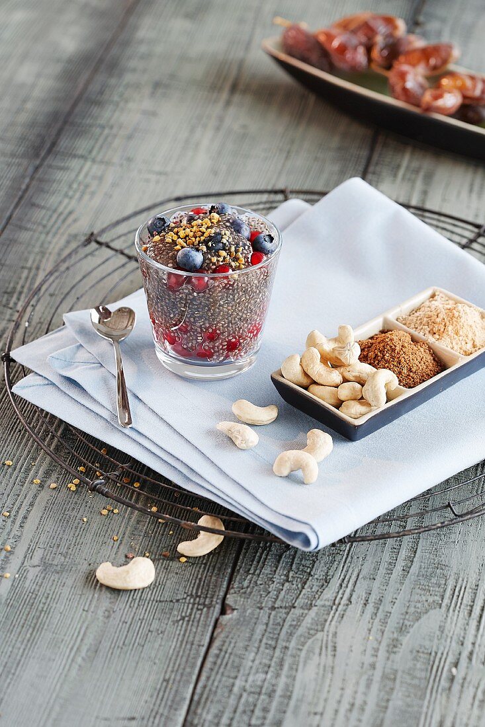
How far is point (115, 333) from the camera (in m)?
0.94
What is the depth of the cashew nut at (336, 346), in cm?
88.6
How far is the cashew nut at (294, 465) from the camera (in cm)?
84.4
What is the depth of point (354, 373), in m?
0.87
